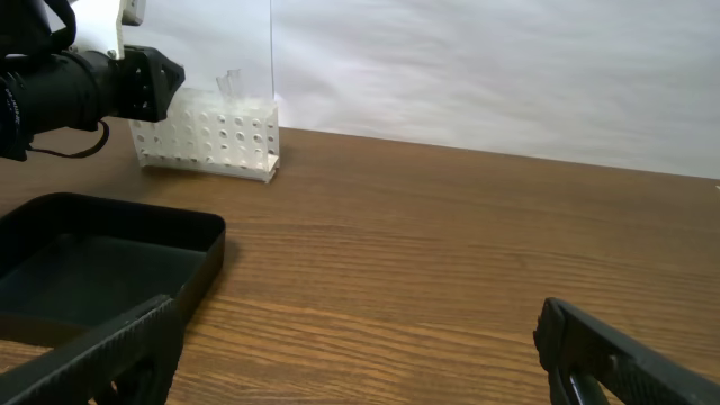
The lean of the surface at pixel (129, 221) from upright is 5°.
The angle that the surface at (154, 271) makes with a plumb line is 89°.
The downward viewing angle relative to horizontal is 33°.
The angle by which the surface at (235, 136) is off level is 89°.
